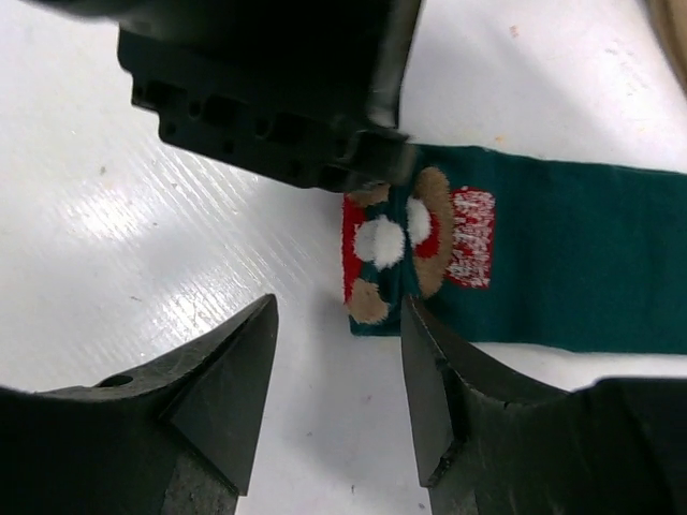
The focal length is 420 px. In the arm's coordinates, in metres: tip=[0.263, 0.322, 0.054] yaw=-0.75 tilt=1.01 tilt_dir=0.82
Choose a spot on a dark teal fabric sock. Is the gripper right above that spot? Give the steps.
Dark teal fabric sock: at (559, 254)
Going straight down, the gripper lands at: (341, 308)
Error right in the image: about 0.096 m
Error up in the image: about 0.023 m
Image right, in the arm's axes = (cos(yaw), sin(yaw)) = (cos(-0.75), sin(-0.75)) = (0.732, -0.682)
Image up, in the arm's axes = (-sin(yaw), cos(yaw)) = (0.682, 0.732)
Move = error right * image right + error up * image up = 0.096 * (0.732, -0.682) + 0.023 * (0.682, 0.732) = (0.086, -0.049) m
Goal = tip + move = (0.263, 0.322) + (0.086, -0.049) = (0.349, 0.273) m
Distance to move = sqrt(0.086^2 + (-0.049)^2) = 0.099 m
Lined up (within 0.02 m)? 0.099 >= 0.02, so no
